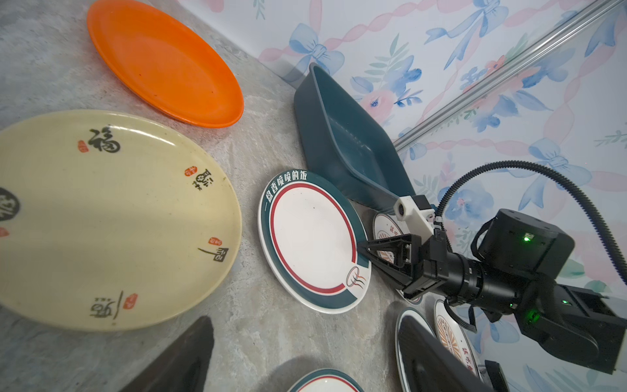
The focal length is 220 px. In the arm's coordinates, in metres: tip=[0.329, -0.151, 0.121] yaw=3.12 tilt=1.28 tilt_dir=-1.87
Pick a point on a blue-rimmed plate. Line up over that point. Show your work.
Blue-rimmed plate: at (312, 241)
Going straight down, the gripper lands at: (199, 359)
Error right in the picture: about 0.109 m
Error up in the picture: about 0.131 m
Picture right, in the arm's axes = (cos(yaw), sin(yaw)) = (cos(3.12), sin(3.12)) = (-1.000, 0.022)
Picture up, in the arm's axes = (-sin(yaw), cos(yaw)) = (-0.022, -1.000)
Move = error right * picture right + error up * picture up = 0.109 * (-1.000, 0.022) + 0.131 * (-0.022, -1.000) = (-0.112, -0.129) m
Target = tip + move = (0.329, -0.151) + (-0.112, -0.129) = (0.217, -0.280) m
Distance to move = sqrt((-0.112)^2 + (-0.129)^2) = 0.171 m
Lined up already (within 0.02 m)? 0.171 >= 0.02, so no
